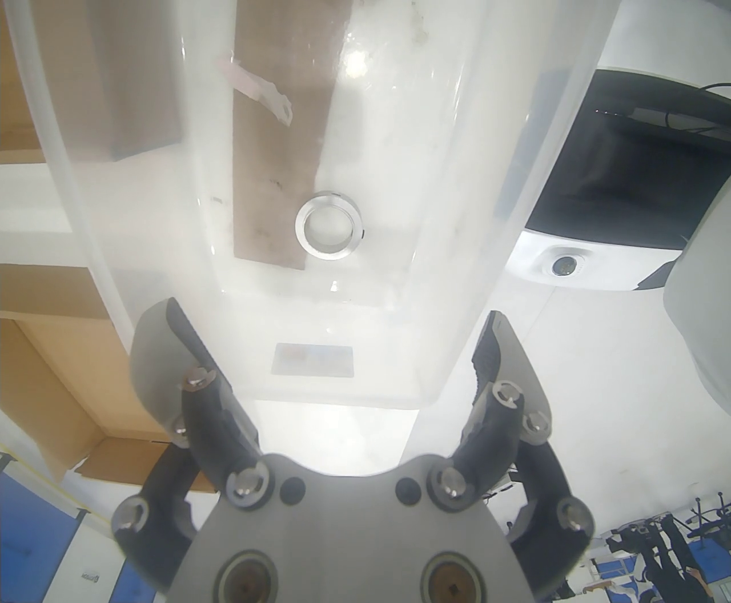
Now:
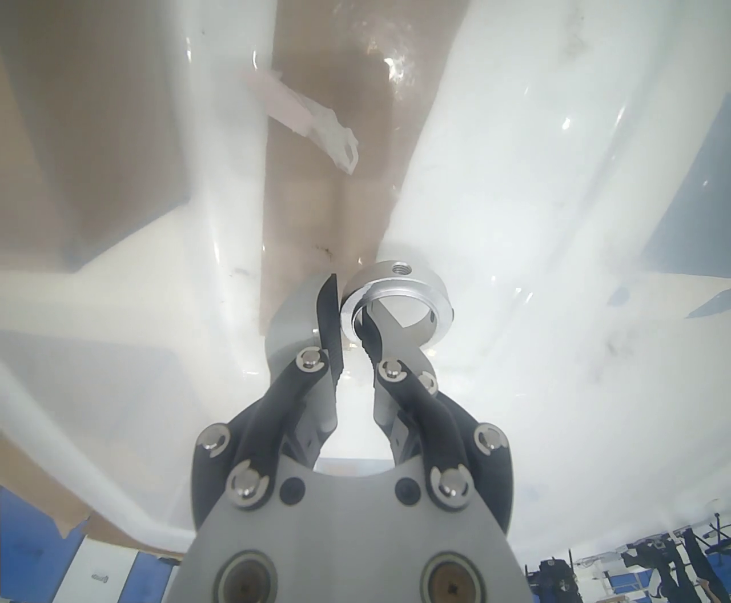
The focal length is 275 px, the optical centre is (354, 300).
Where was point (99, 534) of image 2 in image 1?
[95, 472]
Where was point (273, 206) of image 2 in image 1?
[239, 150]
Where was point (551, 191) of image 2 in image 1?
[425, 136]
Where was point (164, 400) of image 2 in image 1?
hidden
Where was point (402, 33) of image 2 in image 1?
[312, 35]
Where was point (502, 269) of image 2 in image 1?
[402, 197]
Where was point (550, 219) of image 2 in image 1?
[428, 157]
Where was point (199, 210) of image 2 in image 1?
[188, 154]
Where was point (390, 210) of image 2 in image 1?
[318, 152]
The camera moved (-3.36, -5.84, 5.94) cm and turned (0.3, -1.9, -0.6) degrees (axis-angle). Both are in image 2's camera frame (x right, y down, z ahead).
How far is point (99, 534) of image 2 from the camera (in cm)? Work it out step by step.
In image 1: (95, 472)
Lens distortion: too large to triangulate
Depth by eye ≈ 31.9 cm
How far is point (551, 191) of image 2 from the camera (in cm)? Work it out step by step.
In image 1: (425, 136)
Lens distortion: too large to triangulate
Depth by eye ≈ 11.7 cm
